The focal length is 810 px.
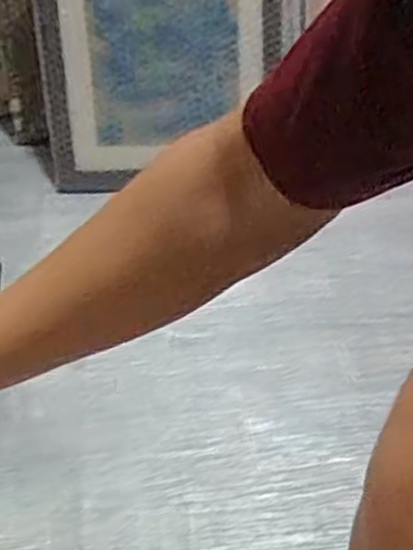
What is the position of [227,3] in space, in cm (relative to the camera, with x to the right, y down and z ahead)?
(2.9, -36.5, 112.3)

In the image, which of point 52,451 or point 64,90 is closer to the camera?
point 52,451

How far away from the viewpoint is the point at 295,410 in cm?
89.9

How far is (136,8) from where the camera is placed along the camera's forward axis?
3.676 feet

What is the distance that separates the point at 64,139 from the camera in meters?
1.188

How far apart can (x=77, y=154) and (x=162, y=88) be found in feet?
0.504

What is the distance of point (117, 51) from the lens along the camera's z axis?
1139 millimetres

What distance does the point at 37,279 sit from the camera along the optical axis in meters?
0.481

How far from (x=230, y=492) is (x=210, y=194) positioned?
471 mm

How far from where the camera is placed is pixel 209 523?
0.796m

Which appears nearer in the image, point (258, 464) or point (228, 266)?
point (228, 266)

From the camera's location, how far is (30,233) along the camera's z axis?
1180mm

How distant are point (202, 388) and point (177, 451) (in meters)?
0.085

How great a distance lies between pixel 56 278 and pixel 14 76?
36.73 inches

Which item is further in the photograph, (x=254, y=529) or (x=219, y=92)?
(x=219, y=92)

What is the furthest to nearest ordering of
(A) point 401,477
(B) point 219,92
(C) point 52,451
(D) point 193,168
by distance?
(B) point 219,92, (C) point 52,451, (D) point 193,168, (A) point 401,477

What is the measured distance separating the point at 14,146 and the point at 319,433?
2.294 feet

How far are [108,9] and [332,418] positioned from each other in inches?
24.46

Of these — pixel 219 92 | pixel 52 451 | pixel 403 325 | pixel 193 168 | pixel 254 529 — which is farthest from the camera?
pixel 219 92

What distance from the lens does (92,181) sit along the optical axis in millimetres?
1189

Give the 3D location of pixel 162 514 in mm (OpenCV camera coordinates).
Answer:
(-44, 241, 807)

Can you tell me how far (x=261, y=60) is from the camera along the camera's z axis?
115.6cm

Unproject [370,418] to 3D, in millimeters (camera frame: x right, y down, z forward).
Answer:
(183, 161, 889)
